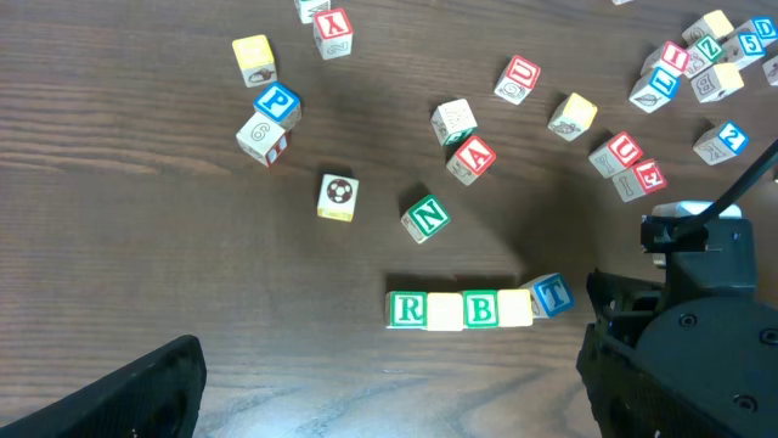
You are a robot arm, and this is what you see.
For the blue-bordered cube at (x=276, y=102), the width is 40 mm.
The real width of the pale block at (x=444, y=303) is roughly 29 mm.
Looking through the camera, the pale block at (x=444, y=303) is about 322 mm away.
